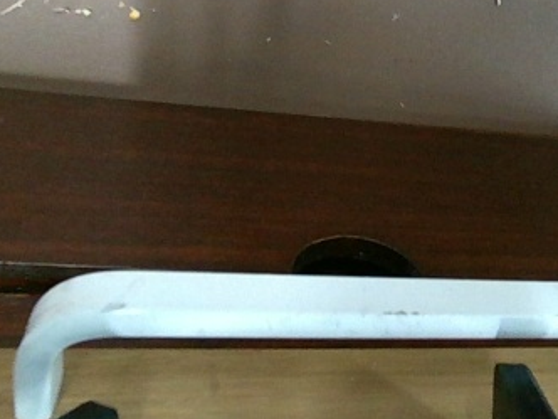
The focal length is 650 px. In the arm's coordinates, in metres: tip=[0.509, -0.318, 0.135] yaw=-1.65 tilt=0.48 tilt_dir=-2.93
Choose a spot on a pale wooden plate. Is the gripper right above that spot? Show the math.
Pale wooden plate: at (305, 396)
Where the gripper would land: (302, 380)
Error right in the image: about 0.000 m
Error up in the image: about 0.009 m (measured in the arm's xy plane; from this camera angle, the point appears below the landing spot)
Image right, in the arm's axes = (cos(yaw), sin(yaw)) = (cos(-1.65), sin(-1.65)) = (-0.079, -0.997)
Image up, in the arm's axes = (-sin(yaw), cos(yaw)) = (0.997, -0.079)
Move = error right * image right + error up * image up = 0.000 * (-0.079, -0.997) + 0.009 * (0.997, -0.079) = (0.009, -0.001) m
Goal = tip + move = (0.509, -0.318) + (0.009, -0.001) = (0.518, -0.319) m
Distance to move = sqrt(0.009^2 + (-0.001)^2) = 0.009 m
Lined up (within 0.02 m)? 0.009 < 0.02, so yes
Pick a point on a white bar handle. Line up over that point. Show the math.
White bar handle: at (355, 308)
Where the gripper would land: (302, 380)
Error right in the image: about 0.012 m
Error up in the image: about 0.034 m
Image right, in the arm's axes = (cos(yaw), sin(yaw)) = (cos(-1.65), sin(-1.65)) = (-0.079, -0.997)
Image up, in the arm's axes = (-sin(yaw), cos(yaw)) = (0.997, -0.079)
Move = error right * image right + error up * image up = 0.012 * (-0.079, -0.997) + 0.034 * (0.997, -0.079) = (0.033, -0.015) m
Goal = tip + move = (0.509, -0.318) + (0.033, -0.015) = (0.542, -0.333) m
Distance to move = sqrt(0.033^2 + (-0.015)^2) = 0.036 m
Lined up before the move (within 0.02 m)? 0.036 >= 0.02, so no
